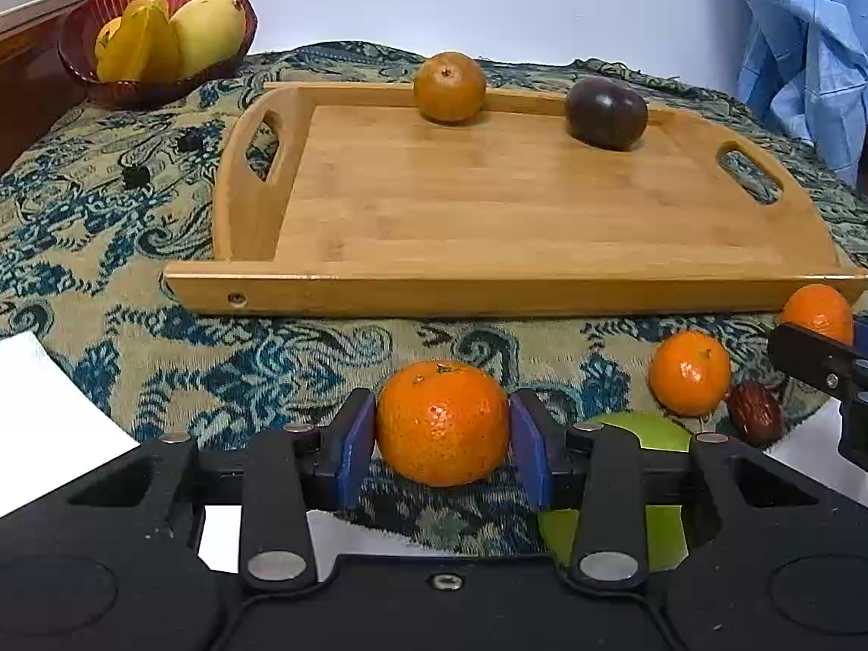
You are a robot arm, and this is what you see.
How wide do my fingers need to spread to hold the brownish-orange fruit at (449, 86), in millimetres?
~54 millimetres
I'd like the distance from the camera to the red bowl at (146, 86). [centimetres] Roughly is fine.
~47 centimetres
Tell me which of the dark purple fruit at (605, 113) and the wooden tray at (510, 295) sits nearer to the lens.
the wooden tray
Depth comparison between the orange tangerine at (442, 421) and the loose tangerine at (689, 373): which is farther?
the loose tangerine
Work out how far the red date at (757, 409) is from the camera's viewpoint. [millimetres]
~212 millimetres
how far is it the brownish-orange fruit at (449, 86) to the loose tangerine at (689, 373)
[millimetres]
~268 millimetres
